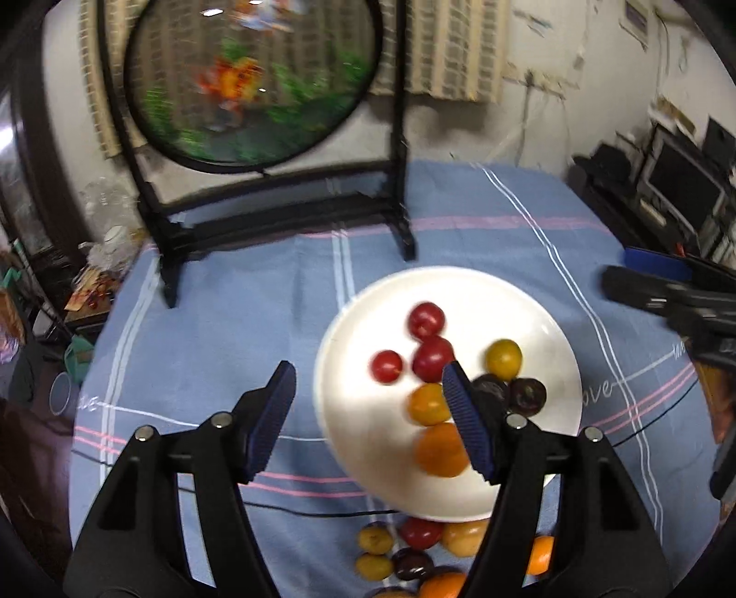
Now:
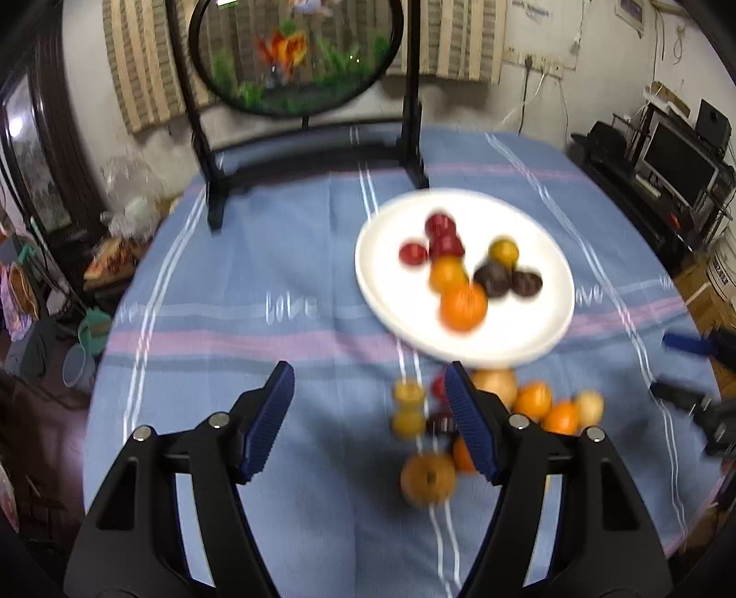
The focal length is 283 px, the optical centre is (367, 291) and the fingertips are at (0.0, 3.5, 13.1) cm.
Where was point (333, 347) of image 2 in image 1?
[291, 489]
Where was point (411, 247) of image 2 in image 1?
[388, 359]
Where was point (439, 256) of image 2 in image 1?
[423, 370]
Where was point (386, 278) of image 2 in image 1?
[355, 402]
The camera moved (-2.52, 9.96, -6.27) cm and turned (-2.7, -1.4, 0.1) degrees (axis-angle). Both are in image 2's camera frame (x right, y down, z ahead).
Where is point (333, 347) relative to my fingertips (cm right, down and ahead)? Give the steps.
Same point in image 1: (291, 489)
Lens distortion: too large to triangulate
Depth ≈ 26.0 cm
Right of the camera = (x − centre x) × depth / focal length = (333 − 367) × 26.0 / 283 = -3.1 cm
Down from the camera = (y − centre y) × depth / focal length = (347 − 291) × 26.0 / 283 = 5.1 cm
Offset = (right, down, depth) − fingertips = (-3.1, 5.1, 26.0) − (0.0, 3.5, 13.1) = (-3.1, 1.6, 12.9) cm
Would the fingertips close on that exact spot? no
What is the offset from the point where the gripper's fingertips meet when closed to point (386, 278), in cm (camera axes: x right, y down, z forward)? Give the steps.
Same point in image 1: (355, 402)
Lens distortion: small
Without the rotation = (355, 402) rotated by (2.7, 1.4, -0.1) degrees = (362, 387)
Parallax in y = 387 − 278 = 109 px
Pixels from centre = 387 − 291 = 96 px
Depth = (focal length × move down − pixels from centre × move ahead) / parallax = (283 × 9.96 − 96 × (-6.27)) / 109 = (2818.68 − (-601.92)) / 109 = 3420.6 / 109 = 31.4 cm
Right of the camera = (x − centre x) × depth / focal length = (386 − 367) × 31.4 / 283 = 2.1 cm
Down from the camera = (y − centre y) × depth / focal length = (278 − 291) × 31.4 / 283 = -1.4 cm
Offset = (right, down, depth) − fingertips = (2.1, -1.4, 31.4) − (0.0, 3.5, 13.1) = (2.1, -4.9, 18.3) cm
Would the fingertips close on that exact spot? no
